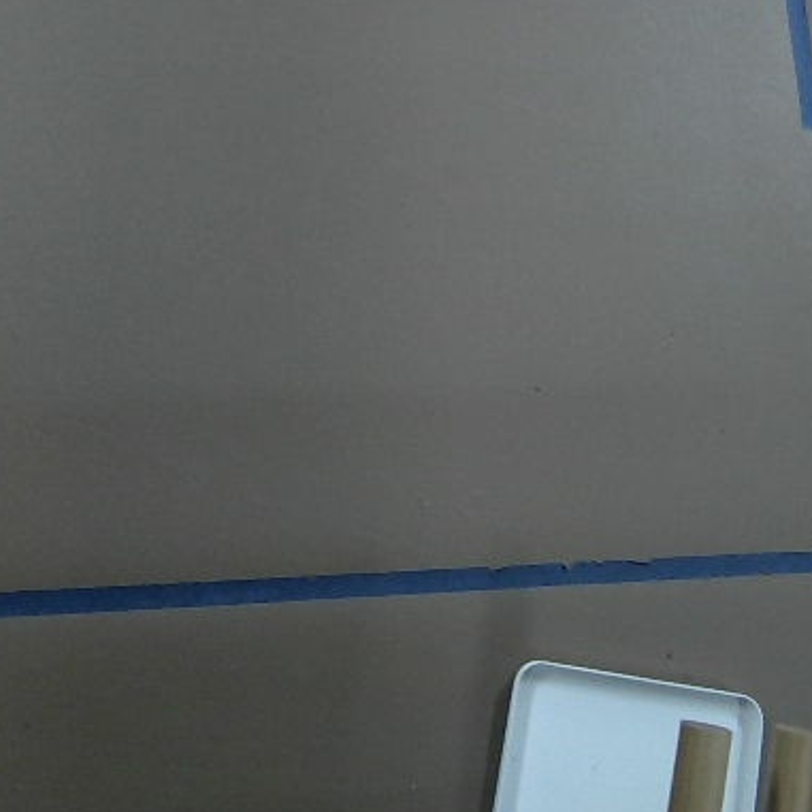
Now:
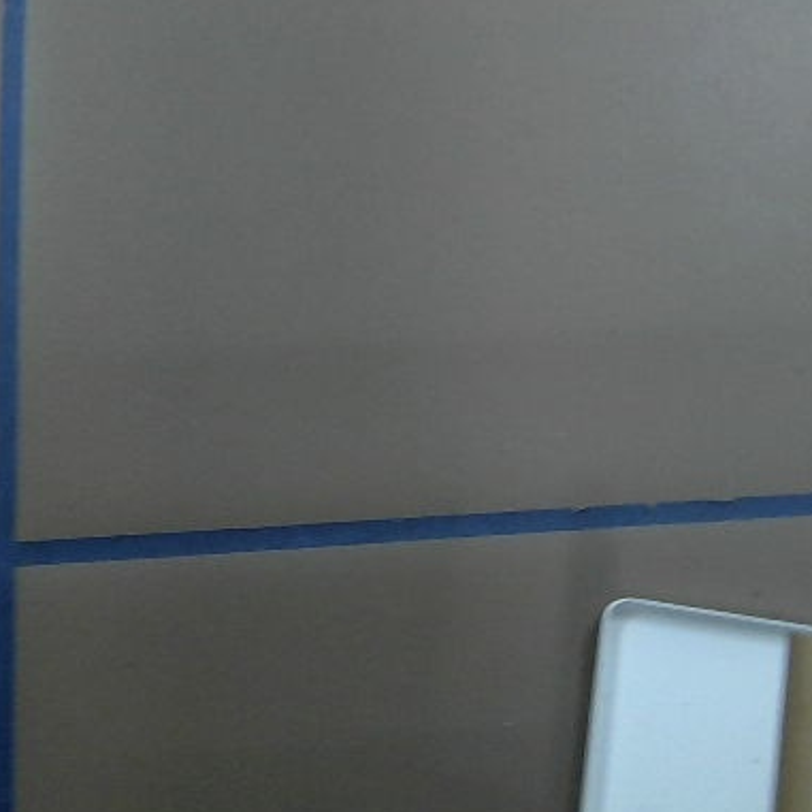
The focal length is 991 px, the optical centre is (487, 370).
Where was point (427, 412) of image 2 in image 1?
[345, 467]
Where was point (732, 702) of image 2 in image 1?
[641, 765]
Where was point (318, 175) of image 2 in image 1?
[242, 222]
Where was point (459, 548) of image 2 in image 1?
[372, 607]
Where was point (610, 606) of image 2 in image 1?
[522, 668]
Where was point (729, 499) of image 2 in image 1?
[647, 561]
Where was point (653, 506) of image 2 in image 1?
[569, 566]
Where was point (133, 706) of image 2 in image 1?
[33, 764]
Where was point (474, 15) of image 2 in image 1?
[407, 61]
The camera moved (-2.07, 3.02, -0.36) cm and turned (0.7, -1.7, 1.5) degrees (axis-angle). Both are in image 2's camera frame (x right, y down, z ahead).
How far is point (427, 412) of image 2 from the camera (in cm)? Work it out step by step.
In image 1: (345, 467)
Lens distortion: small
Corrected for the turn = (345, 467) rotated by (-0.7, 1.7, -1.5) degrees = (377, 482)
Parallax in y = 482 − 412 = 70 px
Pixels from centre = 482 − 370 = 112 px
Depth = (focal length × move down − pixels from centre × move ahead) / parallax = (991 × 3.02 − 112 × (-0.36)) / 70 = (2992.82 − (-40.32)) / 70 = 3033.14 / 70 = 43.3 cm
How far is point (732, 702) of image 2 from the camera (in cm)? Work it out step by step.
In image 1: (641, 765)
Lens distortion: small
Corrected for the turn = (641, 765) rotated by (-0.7, 1.7, -1.5) degrees = (683, 777)
Parallax in y = 777 − 702 = 75 px
Pixels from centre = 777 − 370 = 407 px
Depth = (focal length × move down − pixels from centre × move ahead) / parallax = (991 × 3.02 − 407 × (-0.36)) / 75 = (2992.82 − (-146.52)) / 75 = 3139.34 / 75 = 41.9 cm
